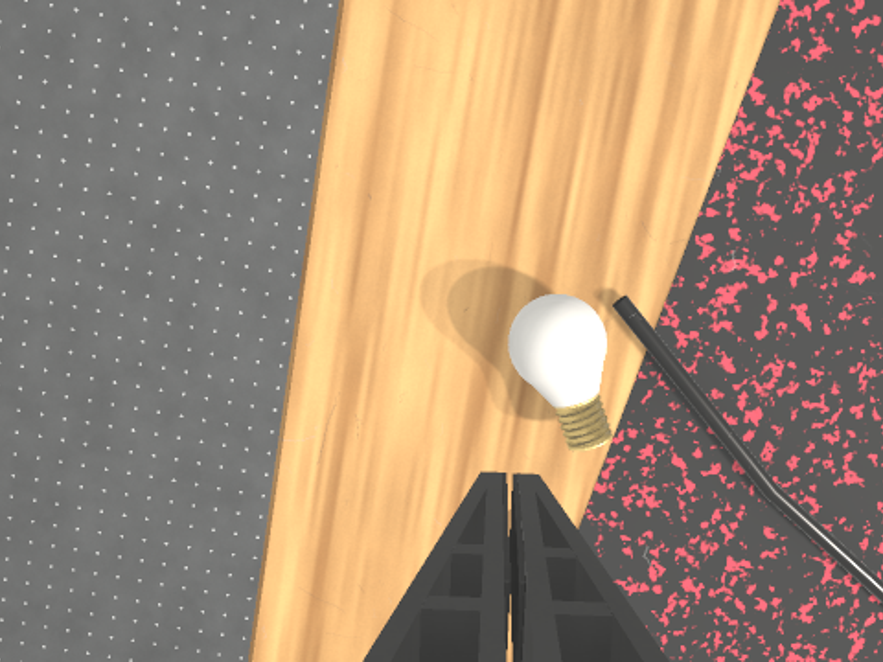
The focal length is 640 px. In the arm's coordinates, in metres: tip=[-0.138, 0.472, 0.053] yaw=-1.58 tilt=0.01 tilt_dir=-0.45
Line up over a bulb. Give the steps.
Bulb: pixel (563, 365)
Where the gripper would land: (501, 396)
Gap right in the image ≈ 0.015 m
Gap up in the image ≈ 0.015 m
Image right, in the arm's axes = (cos(yaw), sin(yaw)) = (cos(-1.58), sin(-1.58)) = (-0.009, -1.000)
Image up, in the arm's axes = (-sin(yaw), cos(yaw)) = (1.000, -0.009)
Move = gap right · image right + gap up · image up = 0.015 · (-0.009, -1.000) + 0.015 · (1.000, -0.009) = (0.015, -0.015) m
New position = tip + move = (-0.138, 0.472) + (0.015, -0.015) = (-0.123, 0.457) m
Distance to move = √(0.015² + (-0.015)²) = 0.021 m
Lined up already (within 0.02 m)? 0.021 ≥ 0.02, so no
